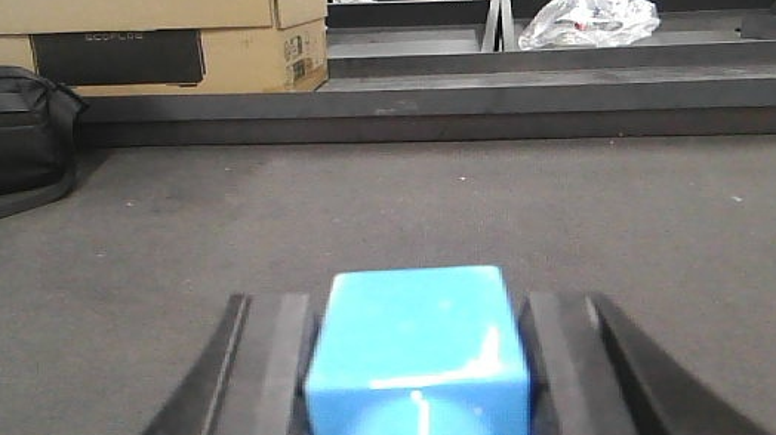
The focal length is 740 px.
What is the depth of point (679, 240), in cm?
71.2
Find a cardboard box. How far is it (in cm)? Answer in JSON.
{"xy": [202, 9], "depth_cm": 95.3}
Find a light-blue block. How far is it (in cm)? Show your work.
Pixel: (419, 376)
Edge pixels: (307, 399), (529, 396)
Apparent size = sqrt((529 - 307)^2 + (399 - 396)^2) = 222 px
Actual size: about 2.7 cm
Depth = focal length * actual size / apparent size = 740 * 2.7 / 222 = 9.0 cm
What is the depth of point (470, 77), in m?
1.136
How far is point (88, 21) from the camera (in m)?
0.975
